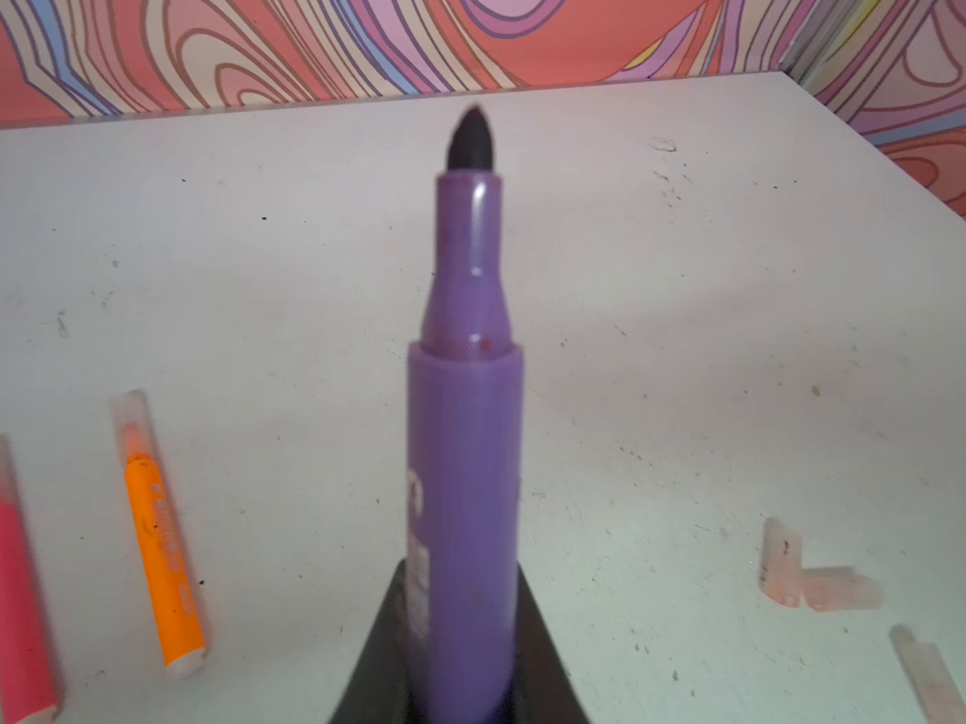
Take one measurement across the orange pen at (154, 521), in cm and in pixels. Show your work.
True span: about 14.7 cm
Opposite edges: (125, 393), (189, 673)
Span in the image = sqrt((189 - 125)^2 + (673 - 393)^2) = 287 px
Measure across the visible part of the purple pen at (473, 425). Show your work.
True span: about 1.4 cm
Opposite edges: (407, 424), (520, 426)
Span in the image = sqrt((520 - 407)^2 + (426 - 424)^2) = 113 px
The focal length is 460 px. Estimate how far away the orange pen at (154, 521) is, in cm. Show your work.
Distance from the camera = focal length * true span / span in the image = 460 * 14.7 / 287 = 23.6 cm
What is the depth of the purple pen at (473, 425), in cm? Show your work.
Distance from the camera = focal length * true span / span in the image = 460 * 1.4 / 113 = 5.7 cm
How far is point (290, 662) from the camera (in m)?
0.21
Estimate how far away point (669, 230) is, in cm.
40.7
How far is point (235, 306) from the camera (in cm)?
31.2
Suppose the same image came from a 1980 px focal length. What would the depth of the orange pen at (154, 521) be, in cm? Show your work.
Distance from the camera = focal length * true span / span in the image = 1980 * 14.7 / 287 = 101.4 cm
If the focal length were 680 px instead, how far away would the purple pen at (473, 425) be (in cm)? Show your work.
Distance from the camera = focal length * true span / span in the image = 680 * 1.4 / 113 = 8.4 cm
